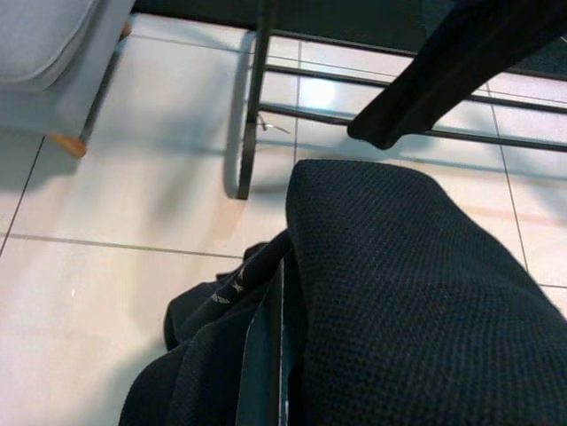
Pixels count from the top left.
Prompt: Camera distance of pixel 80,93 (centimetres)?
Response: 65.3 cm, roughly.

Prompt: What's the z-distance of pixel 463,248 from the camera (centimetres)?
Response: It's about 8.5 cm away.

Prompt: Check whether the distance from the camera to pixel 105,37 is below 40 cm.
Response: Nope.

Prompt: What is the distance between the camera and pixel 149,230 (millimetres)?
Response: About 780 mm.

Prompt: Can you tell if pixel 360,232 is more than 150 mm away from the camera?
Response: Nope.

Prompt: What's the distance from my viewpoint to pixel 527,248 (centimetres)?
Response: It's about 87.4 cm away.

